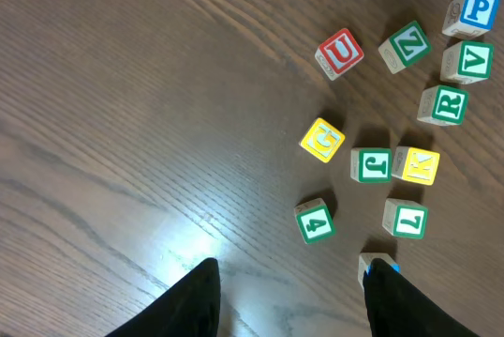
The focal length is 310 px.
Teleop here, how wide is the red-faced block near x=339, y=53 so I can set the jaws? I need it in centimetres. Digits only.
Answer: 3.4
